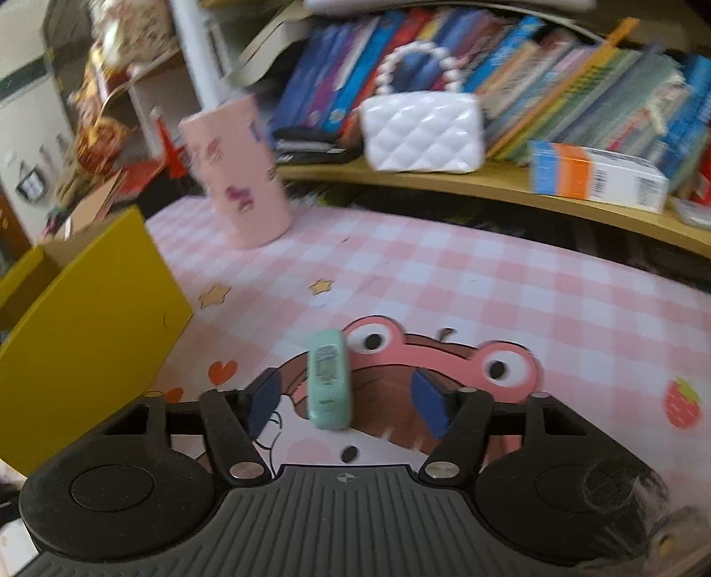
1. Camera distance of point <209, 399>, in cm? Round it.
9 centimetres
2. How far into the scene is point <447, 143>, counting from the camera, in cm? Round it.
30 centimetres
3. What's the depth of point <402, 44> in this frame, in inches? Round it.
12 inches
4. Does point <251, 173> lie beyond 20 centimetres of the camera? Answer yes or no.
yes
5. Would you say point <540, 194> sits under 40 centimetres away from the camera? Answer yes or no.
yes
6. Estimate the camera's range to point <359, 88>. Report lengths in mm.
362 millimetres
